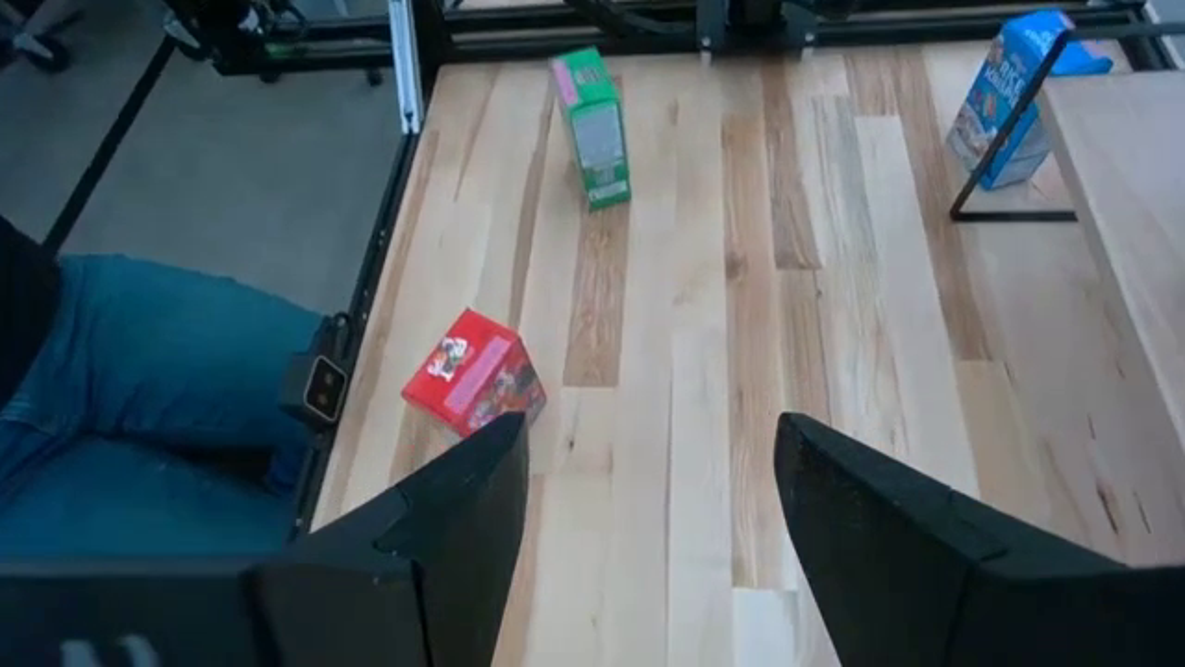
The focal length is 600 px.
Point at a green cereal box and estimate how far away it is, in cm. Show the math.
Pixel: (586, 91)
Opposite edges: (576, 53), (618, 201)
Span in pixels = √((618 - 576)² + (201 - 53)²) = 154 px
Real span ≈ 13.3 cm
Depth = focal length · real span / span in pixels = 600 · 13.3 / 154 = 51.8 cm
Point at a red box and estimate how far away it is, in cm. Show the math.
Pixel: (474, 380)
Opposite edges: (451, 427), (520, 337)
Span in pixels = √((520 - 451)² + (427 - 337)²) = 113 px
Real span ≈ 7.1 cm
Depth = focal length · real span / span in pixels = 600 · 7.1 / 113 = 37.7 cm
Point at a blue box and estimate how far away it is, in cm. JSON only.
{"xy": [1022, 45], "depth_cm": 45.9}
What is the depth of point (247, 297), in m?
0.690
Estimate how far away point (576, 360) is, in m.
0.505
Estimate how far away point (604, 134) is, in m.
0.502
